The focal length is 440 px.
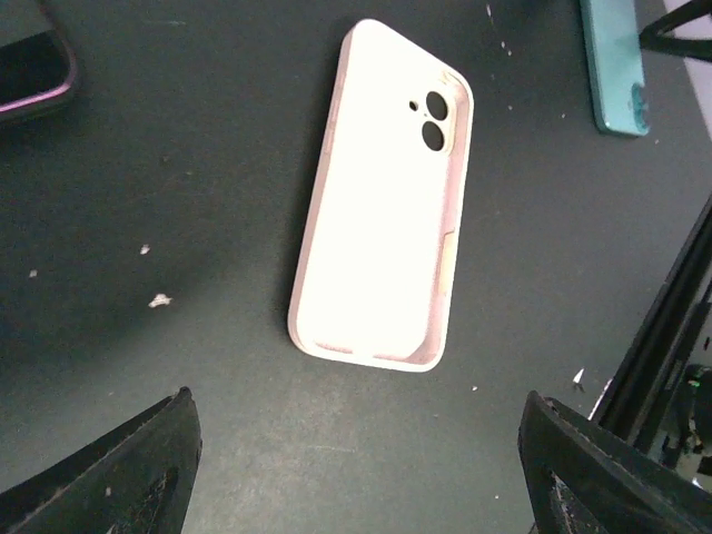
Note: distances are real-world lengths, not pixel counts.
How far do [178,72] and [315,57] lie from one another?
61mm

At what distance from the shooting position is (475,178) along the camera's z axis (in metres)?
0.24

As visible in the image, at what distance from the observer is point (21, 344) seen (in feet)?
0.43

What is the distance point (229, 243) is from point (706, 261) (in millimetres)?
443

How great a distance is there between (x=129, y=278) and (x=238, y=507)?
9.2cm

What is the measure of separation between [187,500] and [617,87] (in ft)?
1.26

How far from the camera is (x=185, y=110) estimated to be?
16.1 centimetres

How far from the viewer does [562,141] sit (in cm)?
29.3

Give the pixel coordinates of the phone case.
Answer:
[384,200]

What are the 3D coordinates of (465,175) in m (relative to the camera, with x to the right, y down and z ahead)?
(0.056, -0.048, 0.221)

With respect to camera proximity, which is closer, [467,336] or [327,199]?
[327,199]

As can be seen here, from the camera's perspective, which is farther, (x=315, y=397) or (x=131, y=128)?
(x=315, y=397)

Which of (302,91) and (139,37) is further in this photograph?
(302,91)

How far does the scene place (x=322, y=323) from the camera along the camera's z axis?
177 millimetres

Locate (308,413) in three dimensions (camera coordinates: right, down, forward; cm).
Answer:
(-1.9, 5.8, 17.8)

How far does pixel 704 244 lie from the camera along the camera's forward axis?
41.2 cm

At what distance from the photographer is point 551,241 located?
0.908ft

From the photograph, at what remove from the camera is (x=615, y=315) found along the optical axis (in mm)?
315
